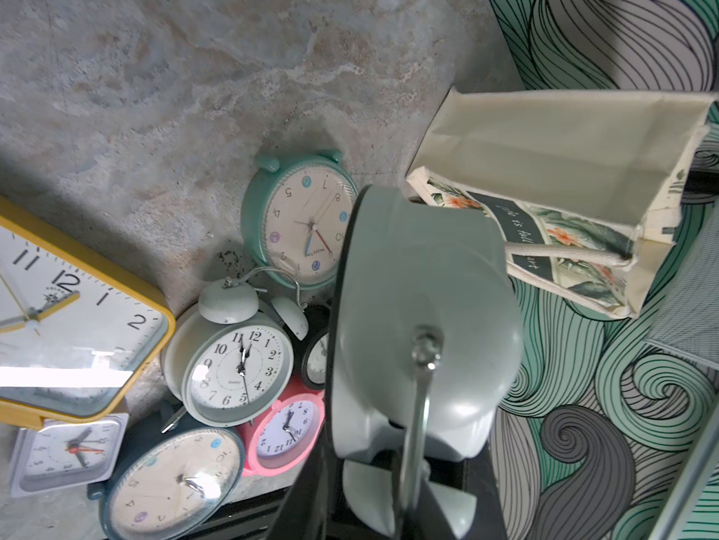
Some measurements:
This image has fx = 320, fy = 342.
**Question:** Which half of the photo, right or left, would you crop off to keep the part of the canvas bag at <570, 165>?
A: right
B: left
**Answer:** B

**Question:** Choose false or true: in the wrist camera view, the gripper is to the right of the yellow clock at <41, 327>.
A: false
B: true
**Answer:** B

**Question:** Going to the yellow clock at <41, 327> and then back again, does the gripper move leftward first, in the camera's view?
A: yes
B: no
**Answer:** A

